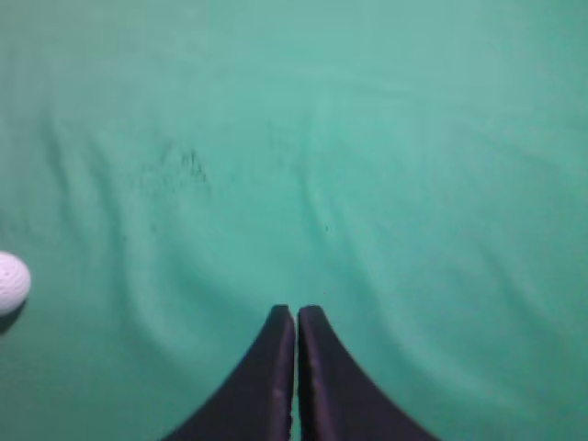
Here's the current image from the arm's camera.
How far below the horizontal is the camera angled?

About 67 degrees.

